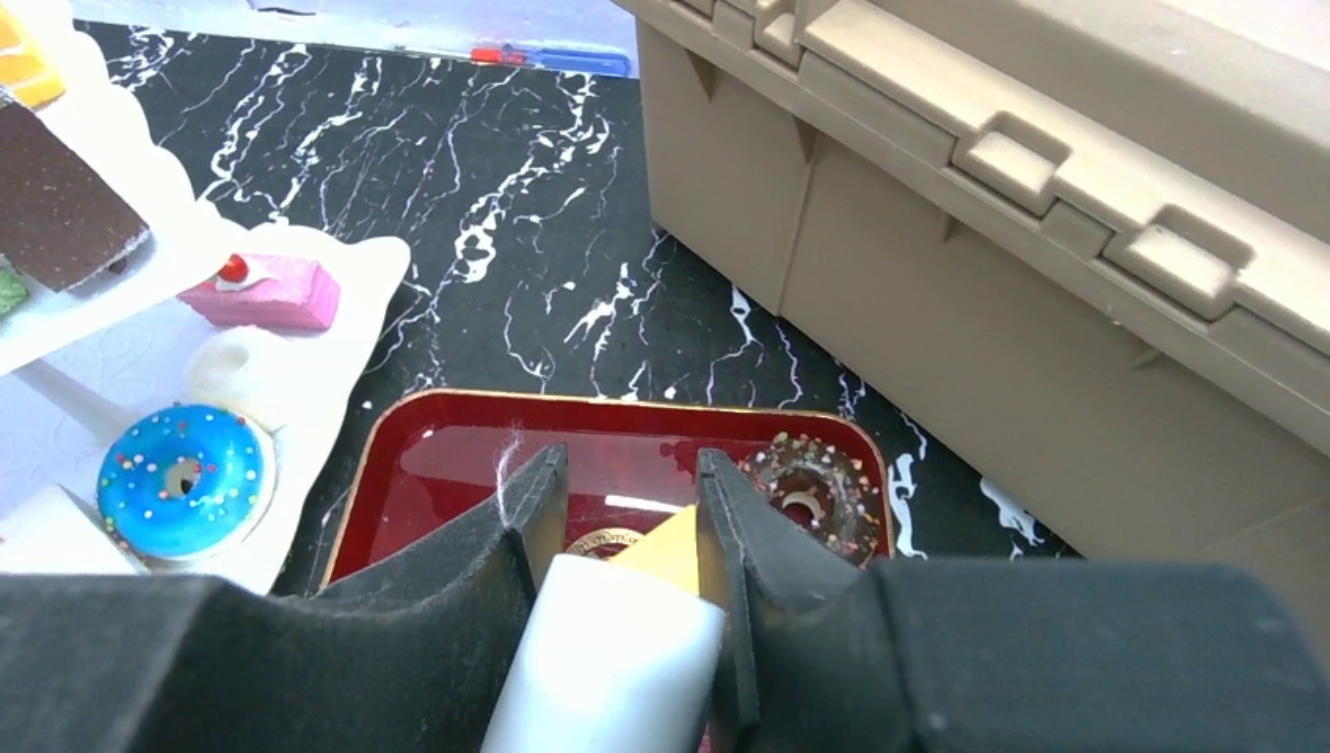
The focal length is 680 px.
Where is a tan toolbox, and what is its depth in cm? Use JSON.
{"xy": [1004, 184], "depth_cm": 19.0}
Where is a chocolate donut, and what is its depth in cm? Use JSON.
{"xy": [814, 485], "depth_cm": 29.8}
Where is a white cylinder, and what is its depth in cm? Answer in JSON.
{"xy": [607, 689], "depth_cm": 8.2}
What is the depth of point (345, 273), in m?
0.37
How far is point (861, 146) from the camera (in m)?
0.22
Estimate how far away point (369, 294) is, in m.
0.36
